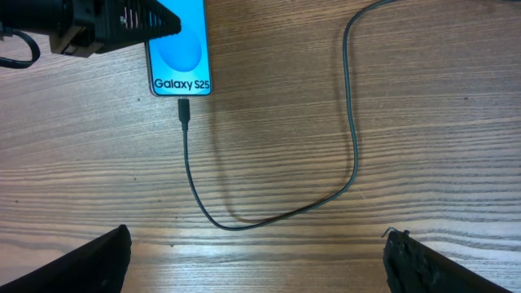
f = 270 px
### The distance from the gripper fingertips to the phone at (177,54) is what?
24.8 cm

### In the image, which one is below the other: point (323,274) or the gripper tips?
point (323,274)

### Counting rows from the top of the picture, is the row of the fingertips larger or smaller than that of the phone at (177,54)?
larger

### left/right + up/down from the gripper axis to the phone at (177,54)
left: 8.8 cm / up: 4.3 cm

